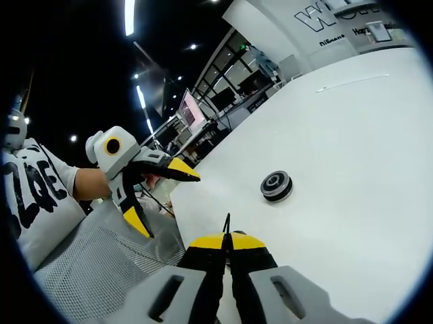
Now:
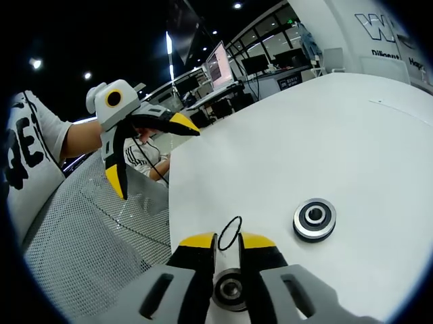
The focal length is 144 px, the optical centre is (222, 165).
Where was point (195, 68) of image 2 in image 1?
[170, 117]
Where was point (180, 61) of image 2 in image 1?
[156, 114]
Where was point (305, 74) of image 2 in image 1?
[269, 92]
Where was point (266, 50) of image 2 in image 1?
[230, 82]
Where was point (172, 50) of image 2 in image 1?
[146, 105]
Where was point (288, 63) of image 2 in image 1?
[252, 88]
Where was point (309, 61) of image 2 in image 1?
[270, 79]
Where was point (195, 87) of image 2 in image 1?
[175, 136]
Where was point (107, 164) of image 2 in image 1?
moved
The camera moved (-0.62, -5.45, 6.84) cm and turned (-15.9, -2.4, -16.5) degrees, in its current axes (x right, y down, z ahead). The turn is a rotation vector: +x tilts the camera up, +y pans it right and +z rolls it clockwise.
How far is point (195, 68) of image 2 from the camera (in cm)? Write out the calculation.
In image 1: (170, 117)
Lens distortion: too large to triangulate
Depth by eye ≈ 356.4 cm
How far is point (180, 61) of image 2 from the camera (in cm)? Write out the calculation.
In image 1: (156, 114)
Lens distortion: too large to triangulate
Depth by eye ≈ 304.9 cm
